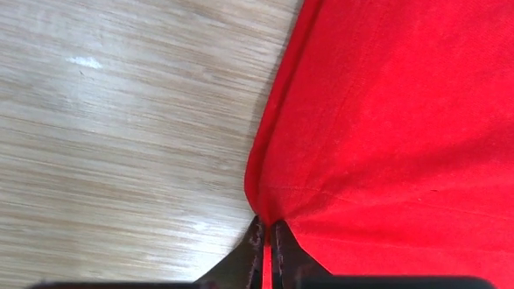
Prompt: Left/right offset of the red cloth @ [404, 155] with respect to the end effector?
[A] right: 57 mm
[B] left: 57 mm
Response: A

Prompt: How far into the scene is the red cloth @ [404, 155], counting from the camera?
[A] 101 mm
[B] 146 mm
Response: B

